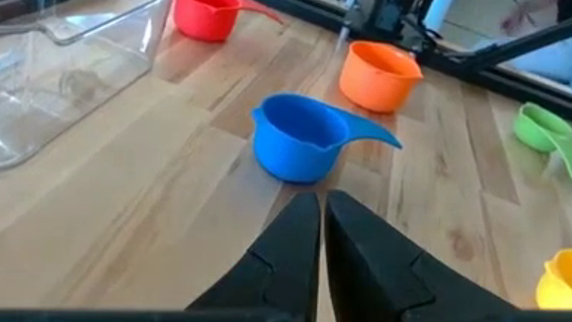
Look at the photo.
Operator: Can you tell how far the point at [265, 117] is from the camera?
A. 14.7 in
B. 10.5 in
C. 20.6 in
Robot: A.
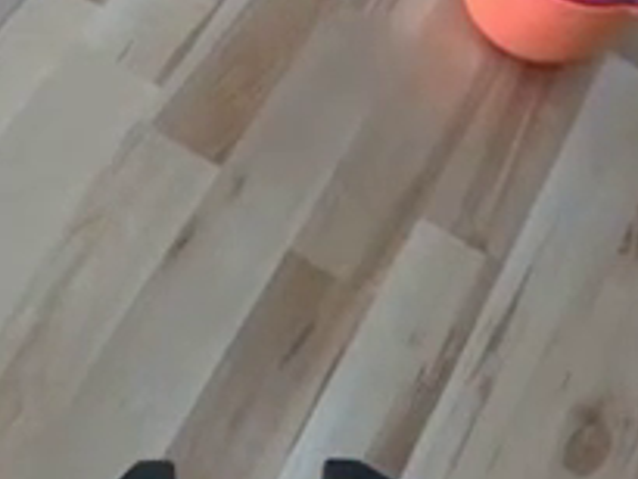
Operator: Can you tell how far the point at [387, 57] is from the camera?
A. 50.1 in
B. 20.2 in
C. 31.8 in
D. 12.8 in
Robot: B.
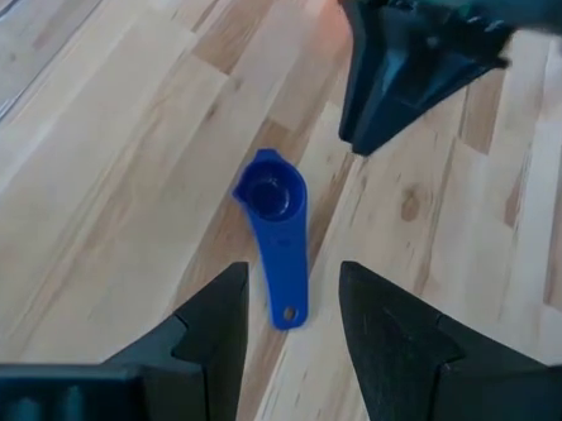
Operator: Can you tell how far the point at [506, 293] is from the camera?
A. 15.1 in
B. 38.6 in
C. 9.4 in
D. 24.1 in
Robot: A.
